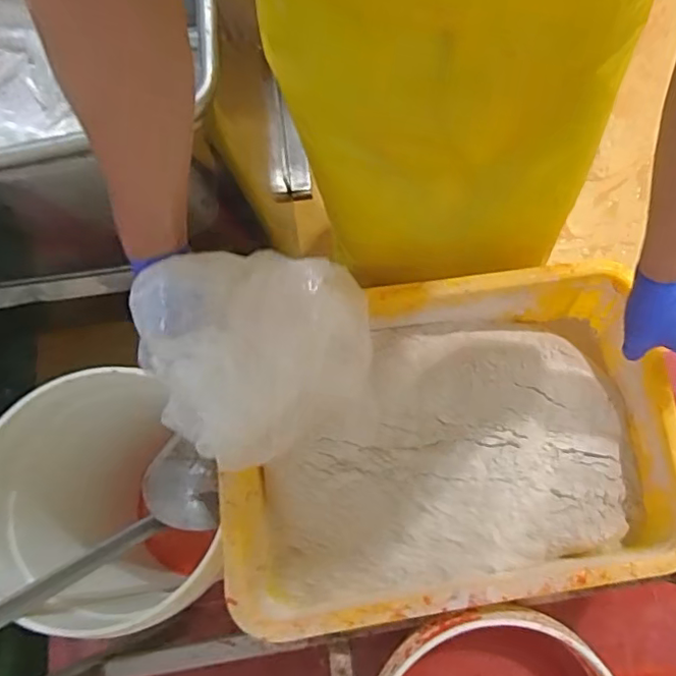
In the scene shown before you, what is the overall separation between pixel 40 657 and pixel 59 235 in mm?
820

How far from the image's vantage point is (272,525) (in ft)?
2.412

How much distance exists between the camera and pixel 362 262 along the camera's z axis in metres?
0.696

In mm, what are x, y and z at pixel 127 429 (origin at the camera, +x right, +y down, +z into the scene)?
(-292, 136, 912)

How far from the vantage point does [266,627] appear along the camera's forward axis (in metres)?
0.607

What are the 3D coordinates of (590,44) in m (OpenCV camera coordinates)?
(0.224, -0.258, 0.490)

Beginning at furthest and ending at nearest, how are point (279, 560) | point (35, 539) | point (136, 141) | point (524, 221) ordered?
point (35, 539), point (279, 560), point (524, 221), point (136, 141)

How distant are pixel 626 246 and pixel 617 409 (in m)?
0.756

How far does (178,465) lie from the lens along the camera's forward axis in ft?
2.845

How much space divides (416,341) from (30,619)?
532 mm

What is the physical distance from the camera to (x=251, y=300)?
0.556 meters

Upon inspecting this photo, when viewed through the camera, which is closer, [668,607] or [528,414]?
[528,414]

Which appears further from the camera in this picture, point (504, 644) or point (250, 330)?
point (504, 644)

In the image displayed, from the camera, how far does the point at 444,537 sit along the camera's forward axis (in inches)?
26.66

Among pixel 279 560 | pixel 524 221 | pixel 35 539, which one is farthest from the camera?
pixel 35 539

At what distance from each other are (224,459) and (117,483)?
0.526 meters

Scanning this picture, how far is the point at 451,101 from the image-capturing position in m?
0.548

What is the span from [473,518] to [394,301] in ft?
0.923

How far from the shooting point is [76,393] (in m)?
0.803

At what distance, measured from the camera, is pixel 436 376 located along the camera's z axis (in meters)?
0.732

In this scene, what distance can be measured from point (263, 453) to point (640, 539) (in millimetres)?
482

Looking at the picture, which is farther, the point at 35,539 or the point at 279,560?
the point at 35,539

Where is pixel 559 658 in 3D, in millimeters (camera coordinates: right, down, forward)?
(276, 401, 660)
